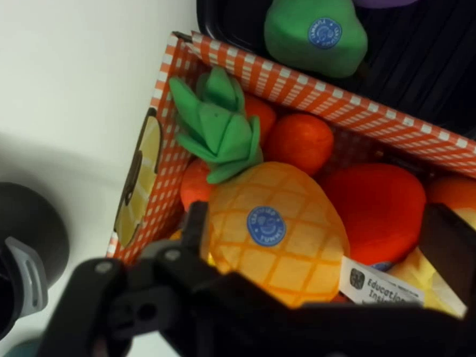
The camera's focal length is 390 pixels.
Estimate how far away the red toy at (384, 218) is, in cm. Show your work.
Actual size ≈ 6.7 cm
Edges: (363, 164), (401, 258)
Apparent size = √((401 − 363)² + (258 − 164)²) = 101 px
Depth = focal length × actual size ÷ apparent size = 390 × 6.7 ÷ 101 = 25.9 cm
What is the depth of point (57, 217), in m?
0.351
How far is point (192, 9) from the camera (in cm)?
30.6
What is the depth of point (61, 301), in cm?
9.5
